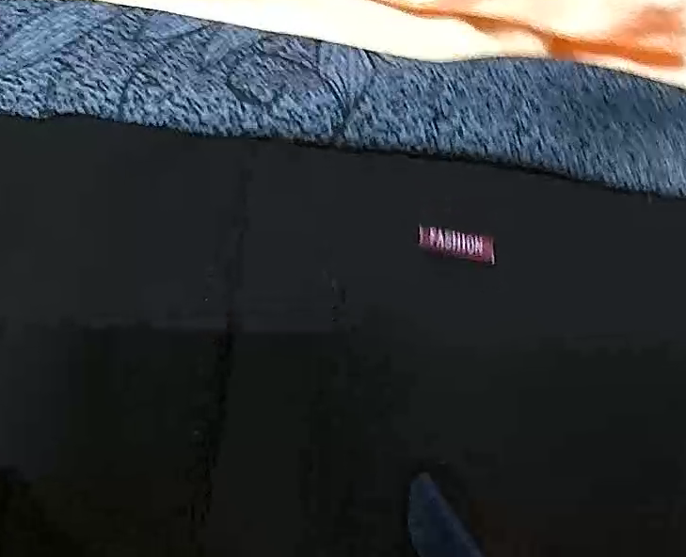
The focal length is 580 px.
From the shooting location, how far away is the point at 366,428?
0.128m

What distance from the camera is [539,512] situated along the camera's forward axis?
130mm

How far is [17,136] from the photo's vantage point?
13.3cm

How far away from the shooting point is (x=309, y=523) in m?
0.117

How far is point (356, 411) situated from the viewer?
129mm

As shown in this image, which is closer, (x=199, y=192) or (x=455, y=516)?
(x=455, y=516)

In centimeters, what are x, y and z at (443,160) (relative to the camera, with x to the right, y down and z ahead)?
(2.9, -3.2, 15.7)

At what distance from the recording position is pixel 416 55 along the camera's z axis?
7.38 inches

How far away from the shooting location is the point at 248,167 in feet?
0.469

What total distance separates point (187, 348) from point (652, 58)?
0.719 ft

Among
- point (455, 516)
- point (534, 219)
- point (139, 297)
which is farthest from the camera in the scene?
point (534, 219)

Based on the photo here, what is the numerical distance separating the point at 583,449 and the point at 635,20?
166 millimetres

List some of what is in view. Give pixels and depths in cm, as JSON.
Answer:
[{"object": "grey-blue waistband", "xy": [292, 85], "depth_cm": 15.1}]

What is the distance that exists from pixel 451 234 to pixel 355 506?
0.235ft

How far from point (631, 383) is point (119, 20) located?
0.177m

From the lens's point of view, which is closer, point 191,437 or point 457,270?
point 191,437

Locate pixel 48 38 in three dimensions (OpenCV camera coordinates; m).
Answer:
(-0.080, -0.071, 0.140)

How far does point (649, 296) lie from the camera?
15.9cm
